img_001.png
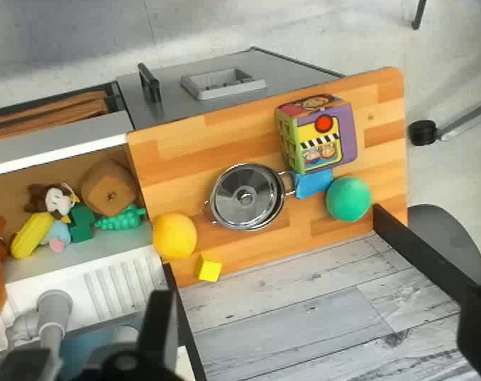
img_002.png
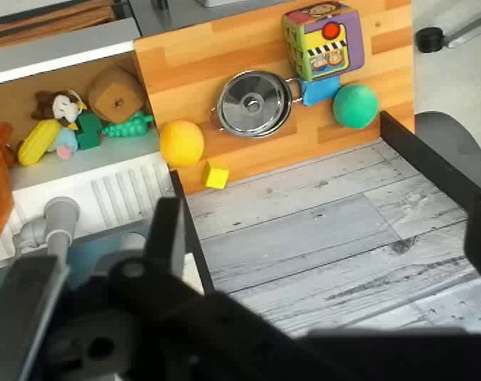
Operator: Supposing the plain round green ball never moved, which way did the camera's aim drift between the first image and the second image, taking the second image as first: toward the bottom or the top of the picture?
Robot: the top
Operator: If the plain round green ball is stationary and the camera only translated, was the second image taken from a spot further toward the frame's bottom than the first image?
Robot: yes
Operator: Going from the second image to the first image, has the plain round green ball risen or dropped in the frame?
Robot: dropped
